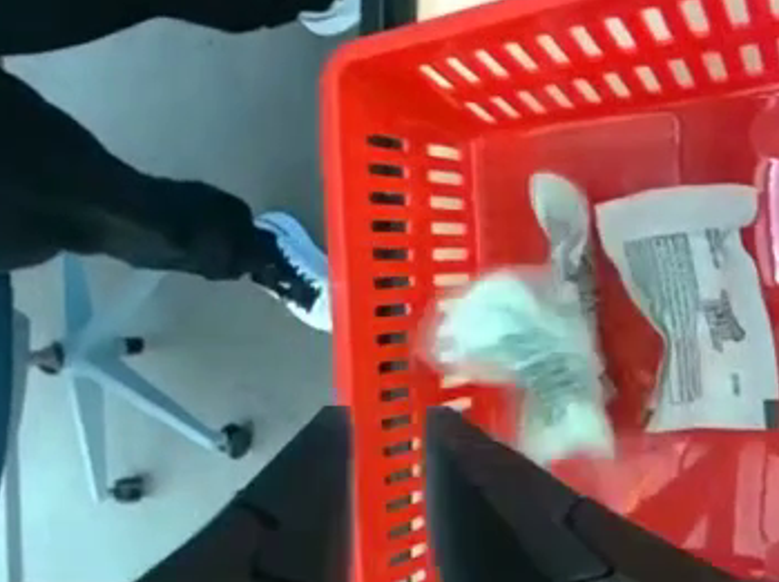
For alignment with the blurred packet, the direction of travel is right.
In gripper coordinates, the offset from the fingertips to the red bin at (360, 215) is 0.2 inches to the left, 0.7 inches up and 3.0 inches forward.
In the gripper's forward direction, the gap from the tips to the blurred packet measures 3.1 inches.
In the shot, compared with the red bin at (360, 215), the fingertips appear lower.
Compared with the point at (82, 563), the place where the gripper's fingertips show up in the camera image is higher.
